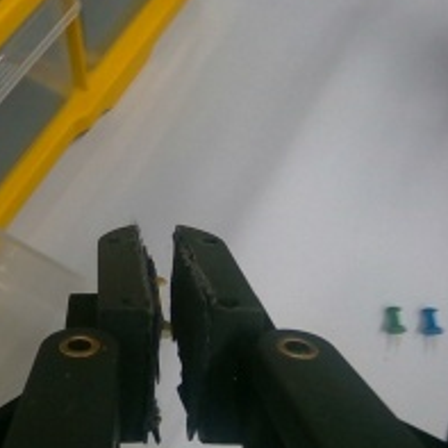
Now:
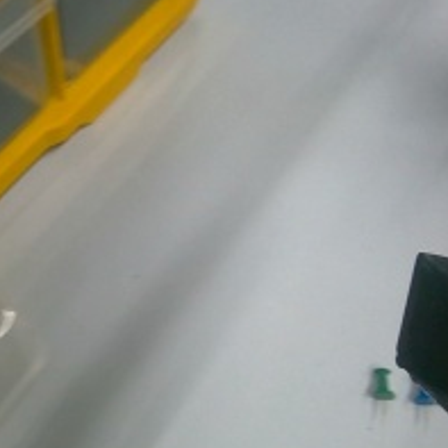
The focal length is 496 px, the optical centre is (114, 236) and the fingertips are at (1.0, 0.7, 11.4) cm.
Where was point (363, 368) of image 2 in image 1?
[377, 308]
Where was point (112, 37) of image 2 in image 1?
[125, 25]
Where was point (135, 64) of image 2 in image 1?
[148, 47]
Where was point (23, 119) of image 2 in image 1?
[53, 111]
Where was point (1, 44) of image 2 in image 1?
[40, 51]
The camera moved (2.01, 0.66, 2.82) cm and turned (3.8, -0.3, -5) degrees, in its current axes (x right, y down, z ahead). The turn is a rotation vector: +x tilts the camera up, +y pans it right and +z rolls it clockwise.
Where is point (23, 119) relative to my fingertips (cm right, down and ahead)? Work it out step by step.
In image 1: (53, 111)
Lens distortion: small
Corrected for the turn = (53, 111) rotated by (-3.8, 0.3, 5) degrees = (66, 141)
Disparity in x = 66 - 23 = 43 px
Pixels from centre = 66 - 114 = -48 px
Depth = (focal length · move right - pixels from centre · move ahead) / disparity = (496 · 2.01 - (-48) · 2.82) / 43 = (996.96 - (-135.36)) / 43 = 1132.32 / 43 = 26.3 cm
Right of the camera = (x - centre x) · depth / focal length = (23 - 114) · 26.3 / 496 = -4.8 cm
Down from the camera = (y - centre y) · depth / focal length = (119 - 236) · 26.3 / 496 = -6.2 cm
Offset = (right, down, depth) - fingertips = (-4.8, -6.2, 26.3) - (1.0, 0.7, 11.4) = (-5.8, -6.9, 14.9) cm
If I closed now, would that point be between the fingertips? no
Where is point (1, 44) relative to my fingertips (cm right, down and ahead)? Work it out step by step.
In image 1: (40, 51)
Lens distortion: small
Corrected for the turn = (40, 51) rotated by (-3.8, 0.3, 5) degrees = (59, 82)
Disparity in x = 59 - 1 = 58 px
Pixels from centre = 59 - 114 = -55 px
Depth = (focal length · move right - pixels from centre · move ahead) / disparity = (496 · 2.01 - (-55) · 2.82) / 58 = (996.96 - (-155.1)) / 58 = 1152.06 / 58 = 19.9 cm
Right of the camera = (x - centre x) · depth / focal length = (1 - 114) · 19.9 / 496 = -4.5 cm
Down from the camera = (y - centre y) · depth / focal length = (44 - 236) · 19.9 / 496 = -7.7 cm
Offset = (right, down, depth) - fingertips = (-4.5, -7.7, 19.9) - (1.0, 0.7, 11.4) = (-5.5, -8.4, 8.5) cm
If I closed now, would that point be between the fingertips? no
